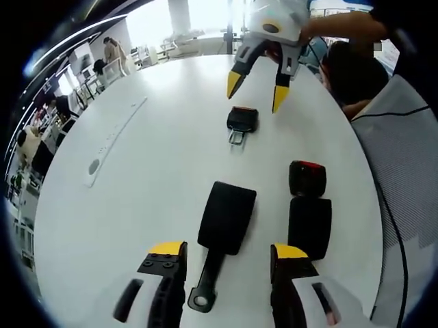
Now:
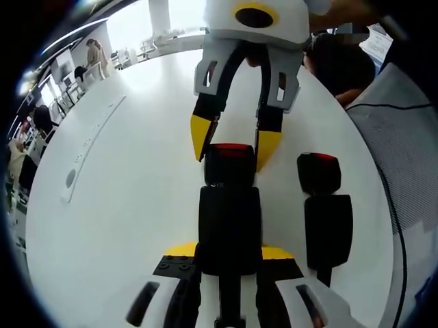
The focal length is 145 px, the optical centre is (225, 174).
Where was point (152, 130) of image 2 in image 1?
[173, 131]
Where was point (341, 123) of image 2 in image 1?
[343, 135]
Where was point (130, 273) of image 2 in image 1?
[142, 246]
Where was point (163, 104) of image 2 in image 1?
[182, 108]
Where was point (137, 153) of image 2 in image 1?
[159, 149]
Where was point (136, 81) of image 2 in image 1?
[158, 82]
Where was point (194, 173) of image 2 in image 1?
[206, 169]
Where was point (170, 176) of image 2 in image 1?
[185, 171]
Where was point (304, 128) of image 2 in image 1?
[304, 138]
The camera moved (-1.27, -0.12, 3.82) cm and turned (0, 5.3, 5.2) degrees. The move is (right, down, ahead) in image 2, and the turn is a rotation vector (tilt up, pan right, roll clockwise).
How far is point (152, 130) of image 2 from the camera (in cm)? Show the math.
In image 1: (173, 131)
Lens distortion: too large to triangulate
Depth by eye ≈ 19.2 cm
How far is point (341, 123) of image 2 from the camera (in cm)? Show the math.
In image 1: (343, 135)
Lens distortion: too large to triangulate
Depth by eye ≈ 21.1 cm
